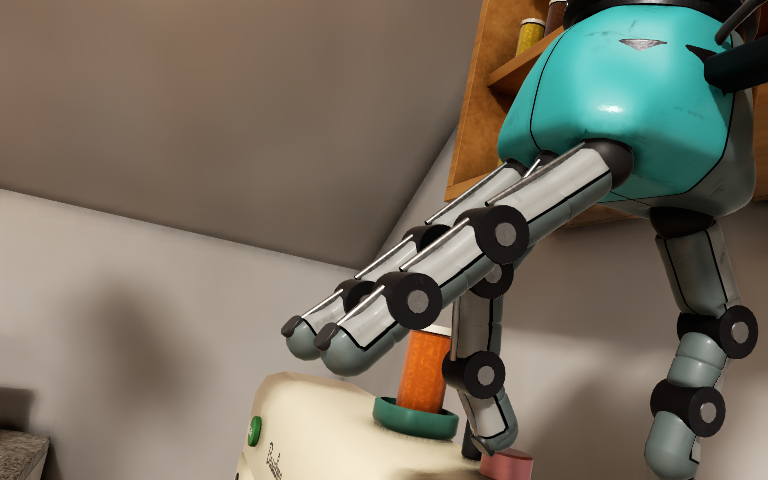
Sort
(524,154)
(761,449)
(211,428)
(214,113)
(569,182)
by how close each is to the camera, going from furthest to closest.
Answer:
1. (211,428)
2. (214,113)
3. (761,449)
4. (524,154)
5. (569,182)

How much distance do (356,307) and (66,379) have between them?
4.324 feet

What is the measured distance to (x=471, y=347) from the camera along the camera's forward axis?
18.5 centimetres

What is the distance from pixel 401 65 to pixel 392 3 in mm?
110

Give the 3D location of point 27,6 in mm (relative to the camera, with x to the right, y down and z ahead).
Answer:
(-525, -344, 977)

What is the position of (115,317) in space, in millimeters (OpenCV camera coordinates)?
(-537, 155, 1328)

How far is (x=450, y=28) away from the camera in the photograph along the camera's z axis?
1003 millimetres

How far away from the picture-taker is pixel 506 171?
8.44 inches

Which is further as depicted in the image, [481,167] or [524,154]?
[481,167]

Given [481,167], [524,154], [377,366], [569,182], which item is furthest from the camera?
[377,366]

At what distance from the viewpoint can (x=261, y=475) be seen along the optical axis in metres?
0.440

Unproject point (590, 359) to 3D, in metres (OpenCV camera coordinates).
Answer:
(0.200, 0.116, 0.644)

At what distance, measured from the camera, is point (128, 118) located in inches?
45.00

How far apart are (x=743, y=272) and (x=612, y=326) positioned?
0.152 meters

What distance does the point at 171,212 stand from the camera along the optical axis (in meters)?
1.334

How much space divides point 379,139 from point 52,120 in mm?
566

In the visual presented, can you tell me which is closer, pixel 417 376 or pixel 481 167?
pixel 417 376

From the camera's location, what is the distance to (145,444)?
4.364 ft

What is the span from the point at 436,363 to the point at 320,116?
0.834 m

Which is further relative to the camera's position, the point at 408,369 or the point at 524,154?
the point at 408,369

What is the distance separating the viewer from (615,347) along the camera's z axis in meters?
0.613

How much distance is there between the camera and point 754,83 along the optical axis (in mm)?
176

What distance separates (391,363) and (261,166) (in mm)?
433
